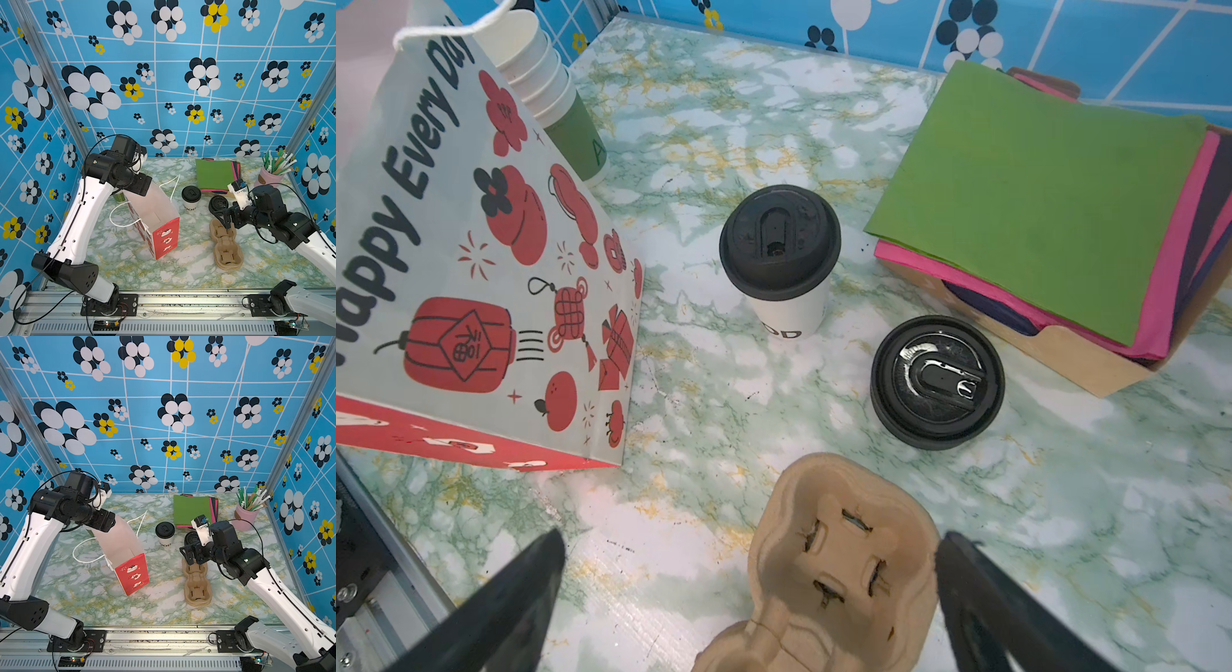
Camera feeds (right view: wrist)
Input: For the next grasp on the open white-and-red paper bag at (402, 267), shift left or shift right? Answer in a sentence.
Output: Relative to my fingers, the open white-and-red paper bag at (402, 267) is on my left.
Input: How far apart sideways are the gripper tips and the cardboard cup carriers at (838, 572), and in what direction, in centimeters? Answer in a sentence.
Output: Centering the tool tip on the cardboard cup carriers at (838, 572) calls for a sideways translation of 6.4 centimeters right.
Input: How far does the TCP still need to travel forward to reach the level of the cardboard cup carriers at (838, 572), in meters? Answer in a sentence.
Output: The forward distance from the fingertips along the gripper's axis to the cardboard cup carriers at (838, 572) is 0.102 meters.
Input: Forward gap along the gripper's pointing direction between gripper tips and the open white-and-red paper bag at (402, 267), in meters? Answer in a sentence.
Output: The remaining forward travel before the fingers are even with the open white-and-red paper bag at (402, 267) is 0.099 meters.
